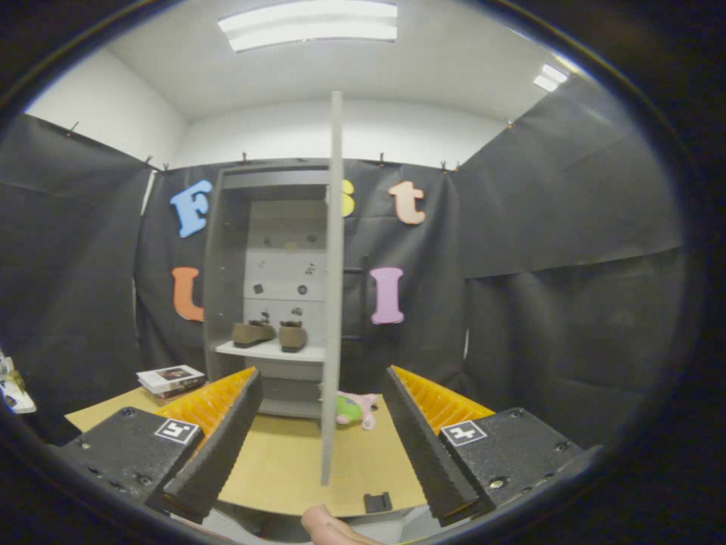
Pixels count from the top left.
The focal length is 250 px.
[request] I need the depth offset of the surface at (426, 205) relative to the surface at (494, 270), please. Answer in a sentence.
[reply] Subtracting the depth of the surface at (494, 270) from that of the surface at (426, 205) gives 25.2 centimeters.
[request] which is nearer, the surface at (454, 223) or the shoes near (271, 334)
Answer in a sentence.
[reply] Of the surface at (454, 223) and the shoes near (271, 334), the lower depth value goes to the shoes near (271, 334).
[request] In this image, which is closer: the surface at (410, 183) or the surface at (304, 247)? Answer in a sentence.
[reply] Between the surface at (304, 247) and the surface at (410, 183), the nearer to the camera turns out to be the surface at (304, 247).
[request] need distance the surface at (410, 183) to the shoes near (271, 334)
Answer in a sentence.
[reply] A string stretched from the surface at (410, 183) to the shoes near (271, 334) would measure 115.8 centimeters.
